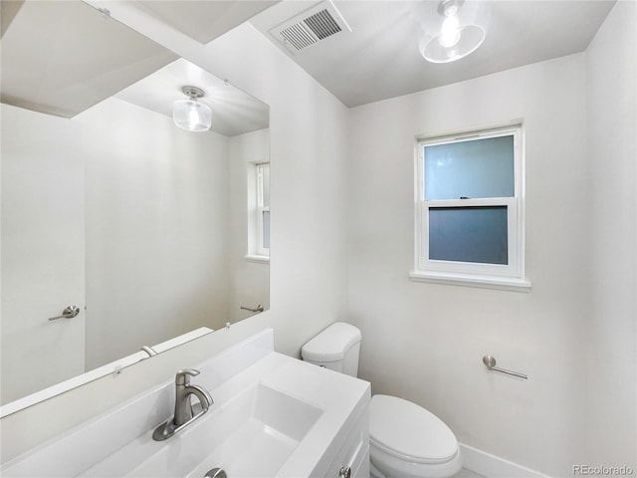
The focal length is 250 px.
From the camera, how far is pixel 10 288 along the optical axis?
560mm

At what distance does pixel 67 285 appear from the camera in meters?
0.66

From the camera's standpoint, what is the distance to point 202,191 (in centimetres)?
100

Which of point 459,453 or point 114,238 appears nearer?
point 114,238

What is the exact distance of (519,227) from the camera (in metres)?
1.50

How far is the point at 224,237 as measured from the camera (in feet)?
3.56

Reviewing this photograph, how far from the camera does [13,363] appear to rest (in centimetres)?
56

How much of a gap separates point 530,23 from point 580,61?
1.47 ft

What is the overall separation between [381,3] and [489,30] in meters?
0.56

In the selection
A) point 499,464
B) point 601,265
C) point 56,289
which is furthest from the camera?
point 499,464

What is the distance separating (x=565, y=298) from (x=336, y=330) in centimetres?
128

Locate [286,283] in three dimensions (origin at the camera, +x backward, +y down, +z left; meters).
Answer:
(-1.33, 0.24, 0.17)

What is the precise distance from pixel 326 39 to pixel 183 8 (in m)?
0.71

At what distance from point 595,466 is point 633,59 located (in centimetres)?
184

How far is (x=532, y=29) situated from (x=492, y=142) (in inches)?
22.9

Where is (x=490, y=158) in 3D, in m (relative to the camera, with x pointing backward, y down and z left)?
(-1.61, -0.52, -1.11)

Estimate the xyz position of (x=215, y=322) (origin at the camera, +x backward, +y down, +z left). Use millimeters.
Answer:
(-988, 331, 410)

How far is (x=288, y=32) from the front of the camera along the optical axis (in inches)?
45.3

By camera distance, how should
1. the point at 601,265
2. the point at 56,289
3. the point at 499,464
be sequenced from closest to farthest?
1. the point at 56,289
2. the point at 601,265
3. the point at 499,464

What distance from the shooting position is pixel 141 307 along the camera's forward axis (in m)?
0.81

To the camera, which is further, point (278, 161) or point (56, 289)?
point (278, 161)

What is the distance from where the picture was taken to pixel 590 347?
49.9 inches

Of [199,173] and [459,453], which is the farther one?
[459,453]
